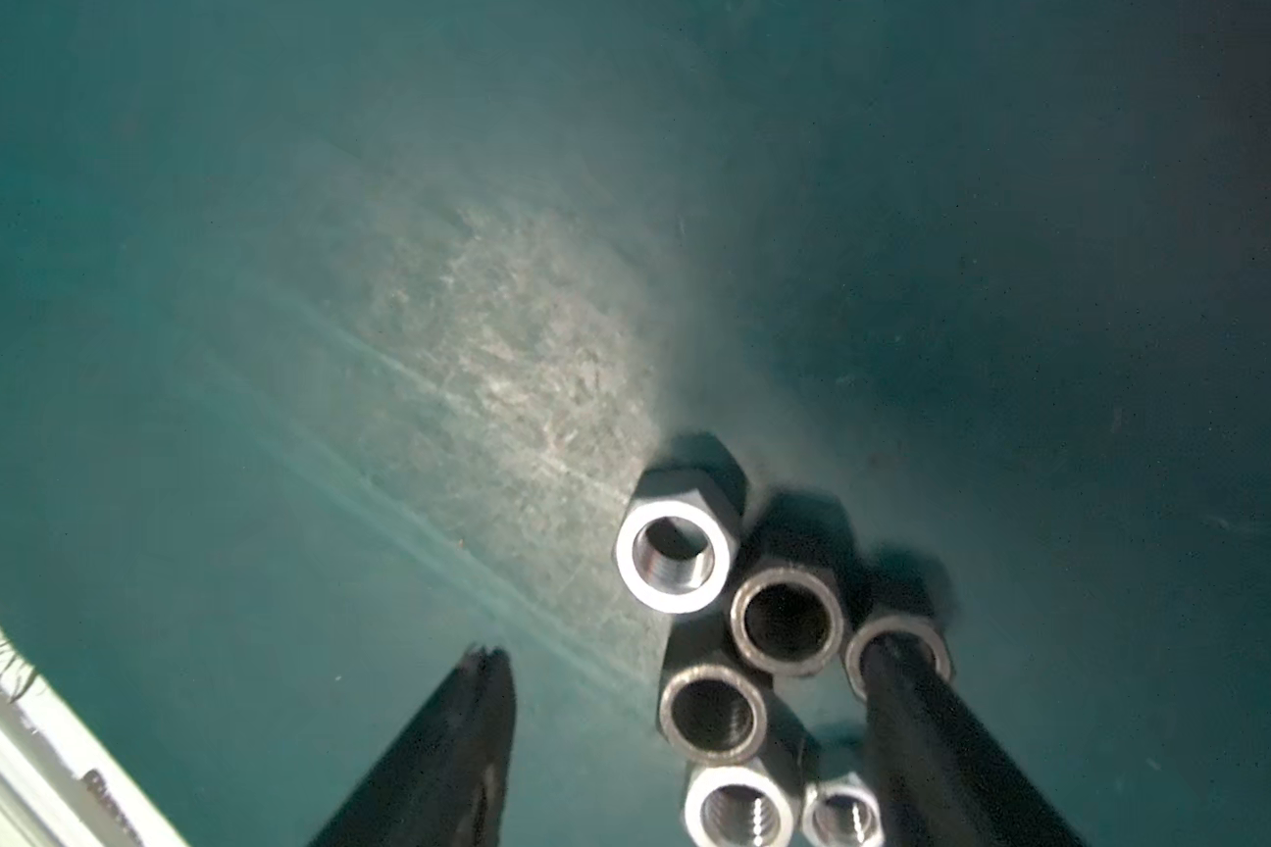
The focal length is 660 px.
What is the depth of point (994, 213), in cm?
12.3
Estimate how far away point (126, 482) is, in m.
0.158
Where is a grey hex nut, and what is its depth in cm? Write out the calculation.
Location: (717, 695)
Opposite edges: (659, 688), (770, 688)
Size in pixels = 770 - 659 = 111 px
Real size ~ 2.3 cm
Depth = focal length * real size / size in pixels = 660 * 2.3 / 111 = 13.7 cm
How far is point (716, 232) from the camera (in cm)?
13.0
